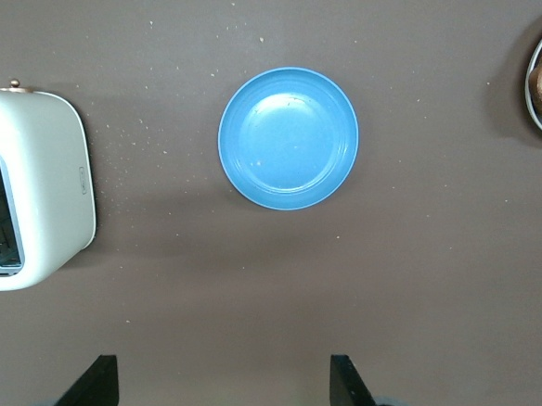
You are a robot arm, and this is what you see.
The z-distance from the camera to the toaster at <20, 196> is 379 mm.
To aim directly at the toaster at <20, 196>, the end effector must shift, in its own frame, up.
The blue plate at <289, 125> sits 416 mm from the gripper's fingertips.
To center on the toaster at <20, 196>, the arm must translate left.
